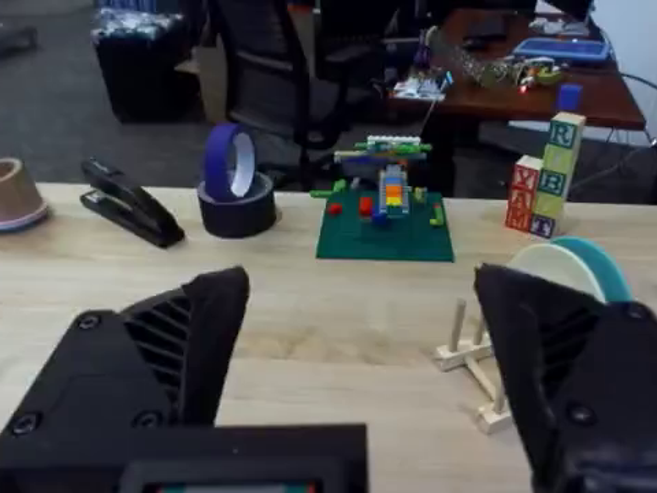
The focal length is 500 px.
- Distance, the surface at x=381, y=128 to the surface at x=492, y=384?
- 2.54 m
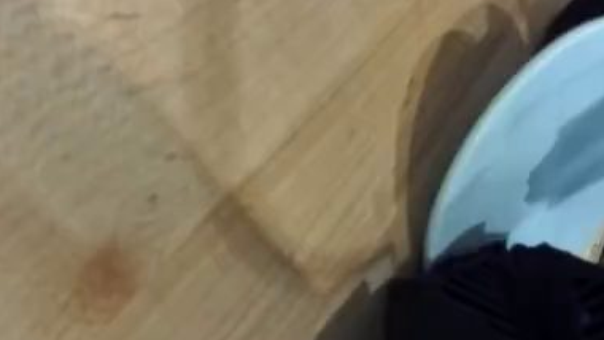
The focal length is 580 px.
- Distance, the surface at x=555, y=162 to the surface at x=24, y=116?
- 0.16 m
